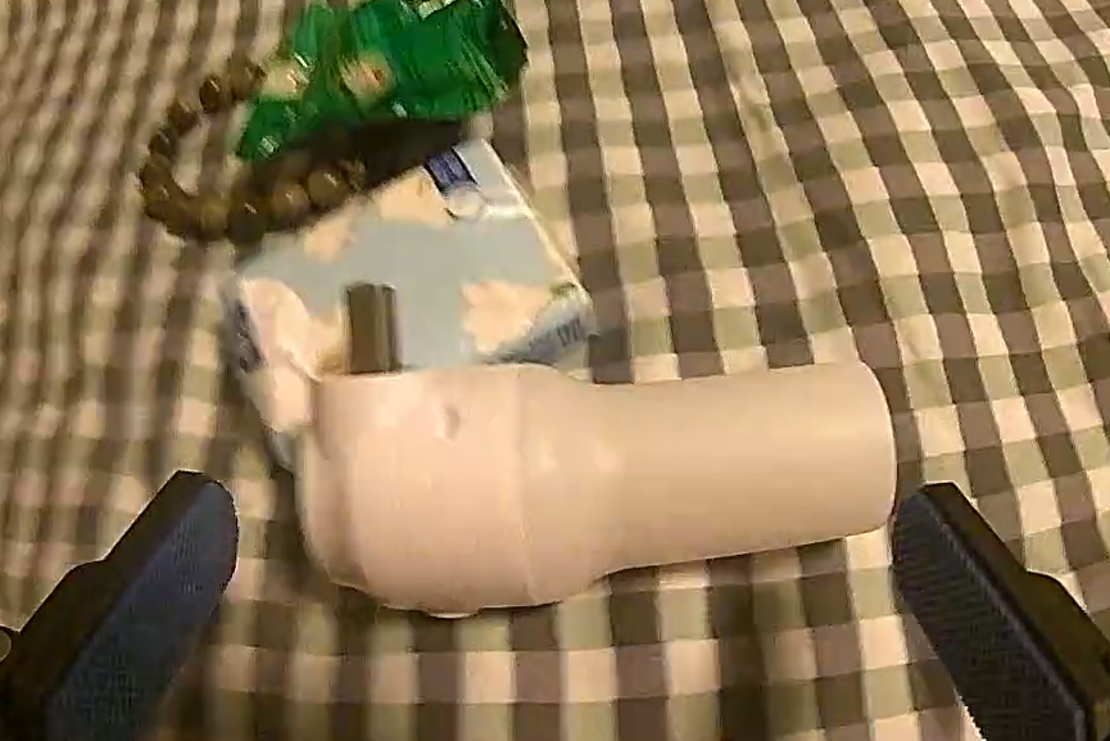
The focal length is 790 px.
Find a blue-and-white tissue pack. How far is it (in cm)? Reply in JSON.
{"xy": [486, 292], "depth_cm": 15.9}
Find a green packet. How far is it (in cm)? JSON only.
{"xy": [443, 49], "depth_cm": 18.7}
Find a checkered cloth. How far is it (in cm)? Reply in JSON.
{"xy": [964, 107], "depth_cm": 18.4}
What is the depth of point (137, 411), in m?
0.174
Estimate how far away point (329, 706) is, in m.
0.128
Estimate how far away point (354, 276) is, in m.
0.163
